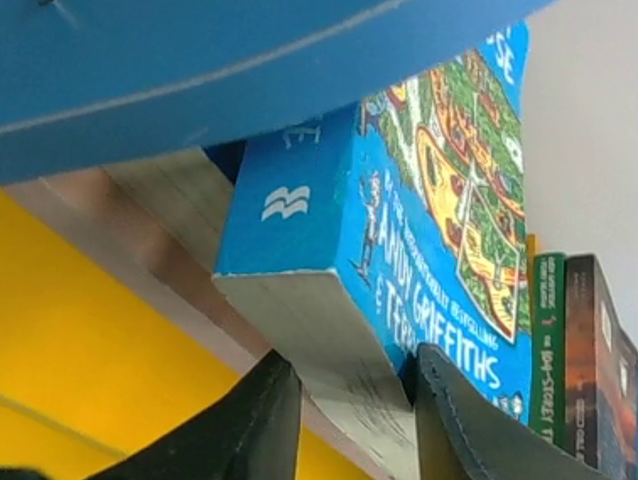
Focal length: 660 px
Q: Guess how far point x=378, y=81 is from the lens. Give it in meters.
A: 0.091 meters.
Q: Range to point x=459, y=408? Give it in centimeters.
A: 10.0 centimeters.
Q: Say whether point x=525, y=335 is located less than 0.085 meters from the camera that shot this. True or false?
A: False.
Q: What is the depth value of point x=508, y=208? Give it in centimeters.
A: 21.8 centimeters.
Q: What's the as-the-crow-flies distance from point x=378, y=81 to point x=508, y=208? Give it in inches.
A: 5.5 inches.
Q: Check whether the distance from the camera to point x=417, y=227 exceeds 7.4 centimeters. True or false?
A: True.
